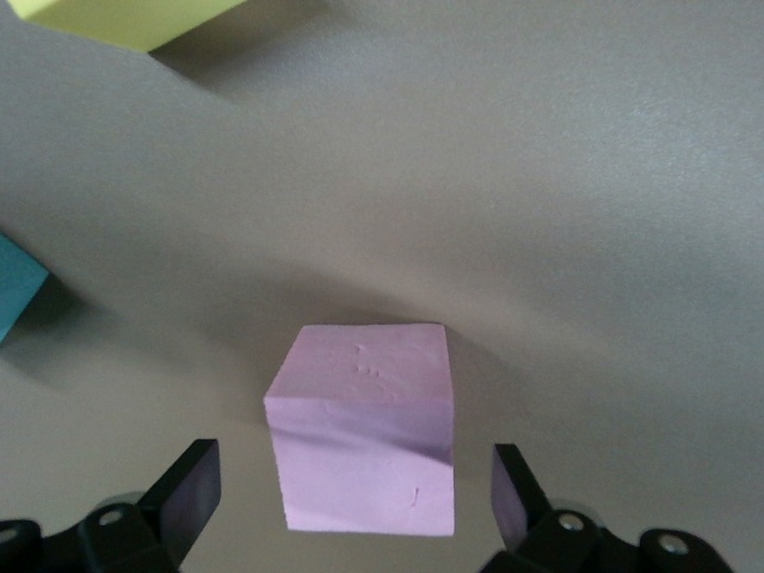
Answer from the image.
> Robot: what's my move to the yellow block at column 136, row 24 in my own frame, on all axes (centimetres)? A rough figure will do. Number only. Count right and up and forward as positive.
-7, 15, -1
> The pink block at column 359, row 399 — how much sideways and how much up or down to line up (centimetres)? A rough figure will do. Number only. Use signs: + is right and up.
0, 3
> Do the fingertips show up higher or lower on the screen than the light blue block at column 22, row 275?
lower
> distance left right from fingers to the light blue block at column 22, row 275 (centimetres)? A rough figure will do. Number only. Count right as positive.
-15
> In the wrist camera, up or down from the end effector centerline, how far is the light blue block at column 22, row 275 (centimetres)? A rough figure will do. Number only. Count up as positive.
7
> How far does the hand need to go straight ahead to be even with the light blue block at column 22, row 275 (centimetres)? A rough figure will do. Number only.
4
